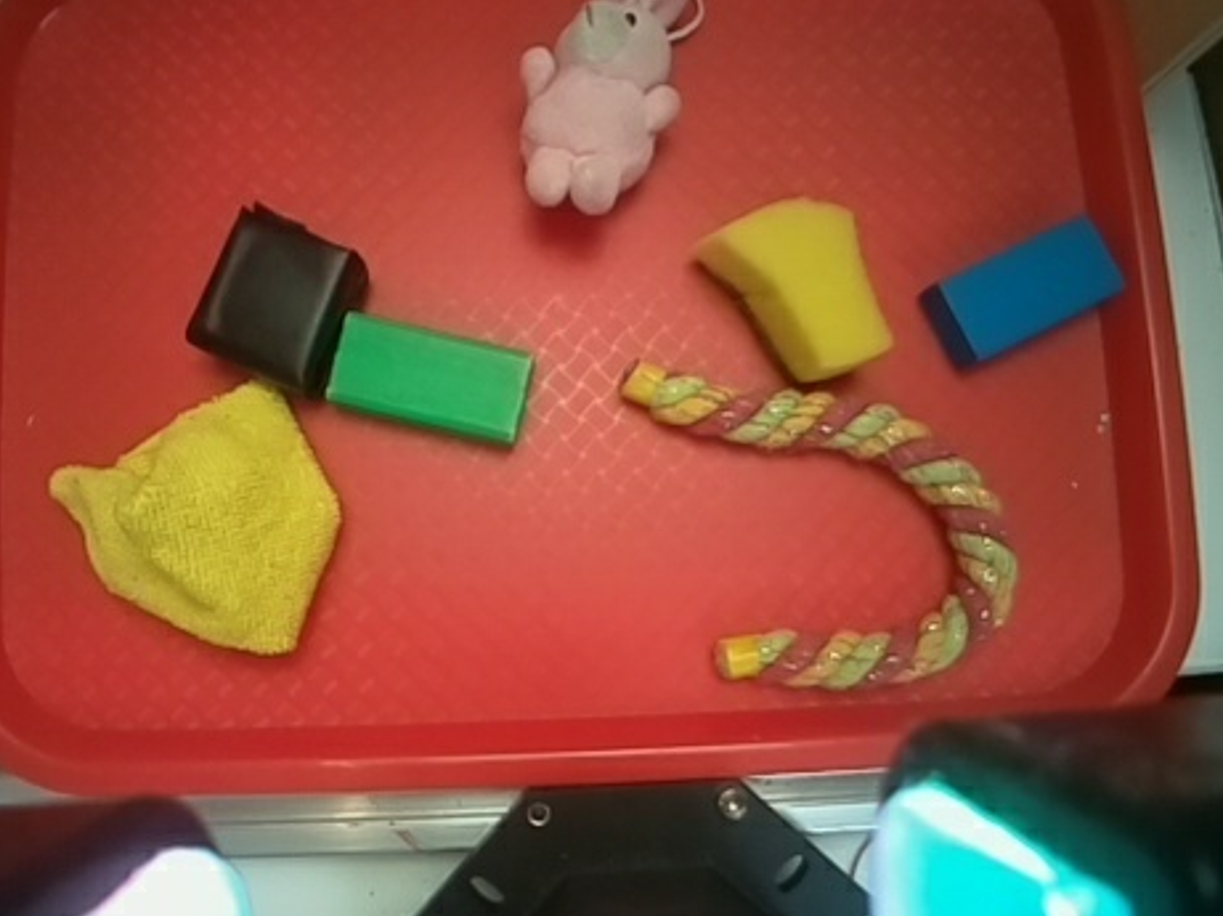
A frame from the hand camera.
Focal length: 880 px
**Question:** If the yellow sponge @ (802, 288) is to end up where the pink bunny @ (603, 83) is now, must it go left or right in the camera view?
**Answer:** Left.

**Question:** Suppose a coordinate system puts the green block @ (428, 383) at a lower x than the yellow sponge @ (802, 288). Toward which image side, right or left, does x increase?
**Answer:** Right.

**Question:** If the green block @ (428, 383) were slid sideways to the farther side edge of the photo, which edge would it reach, left or right?
**Answer:** Right.

